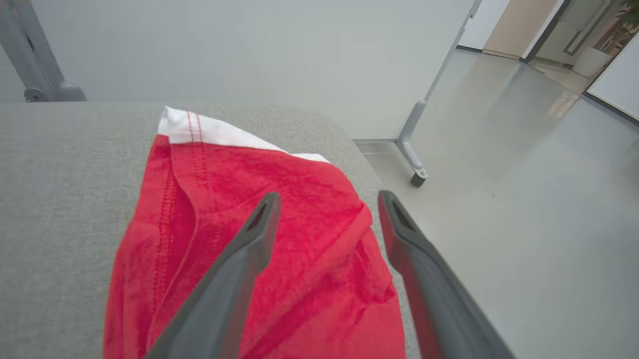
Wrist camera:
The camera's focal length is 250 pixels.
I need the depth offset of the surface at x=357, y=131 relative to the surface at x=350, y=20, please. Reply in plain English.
Along the viewing axis, the surface at x=357, y=131 lies beyond the surface at x=350, y=20 by 25.9 cm.

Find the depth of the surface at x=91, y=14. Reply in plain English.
From the viewpoint of this photo, the surface at x=91, y=14 is 42.8 cm away.

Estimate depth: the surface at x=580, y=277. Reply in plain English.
The surface at x=580, y=277 sits 72.7 cm from the camera.

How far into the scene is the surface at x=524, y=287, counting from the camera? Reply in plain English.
Seen from the camera, the surface at x=524, y=287 lies at a depth of 66.2 cm.

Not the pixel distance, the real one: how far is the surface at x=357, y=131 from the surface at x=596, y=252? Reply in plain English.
The 3D distance between the surface at x=357, y=131 and the surface at x=596, y=252 comes to 98.1 cm.

